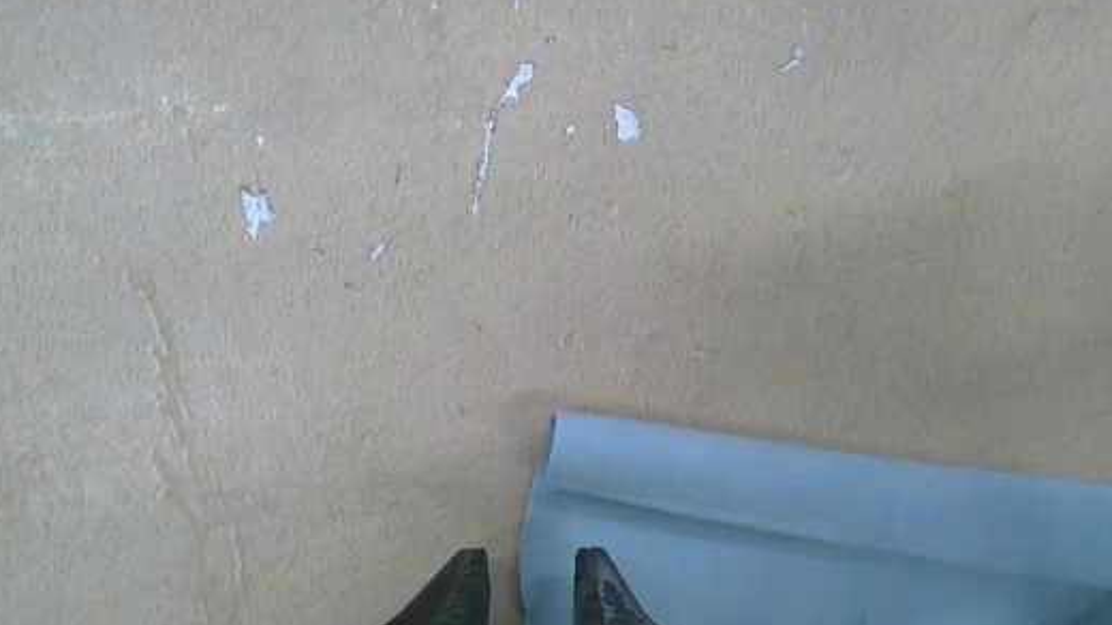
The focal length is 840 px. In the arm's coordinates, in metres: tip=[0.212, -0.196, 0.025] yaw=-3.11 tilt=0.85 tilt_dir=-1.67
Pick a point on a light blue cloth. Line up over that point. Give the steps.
Light blue cloth: pixel (862, 591)
Going straight down, the gripper lands at: (524, 557)
Offset right in the image ~ 0.069 m
Offset up in the image ~ -0.008 m
Image right, in the arm's axes = (cos(yaw), sin(yaw)) = (cos(-3.11), sin(-3.11)) = (-1.000, -0.032)
Image up, in the arm's axes = (-sin(yaw), cos(yaw)) = (0.032, -1.000)
Move = offset right * image right + offset up * image up = 0.069 * (-1.000, -0.032) + (-0.008) * (0.032, -1.000) = (-0.069, 0.006) m
New position = tip + move = (0.212, -0.196) + (-0.069, 0.006) = (0.143, -0.190) m
Distance to move = sqrt((-0.069)**2 + 0.006**2) = 0.069 m
Lined up already (within 0.02 m)? 0.069 >= 0.02, so no
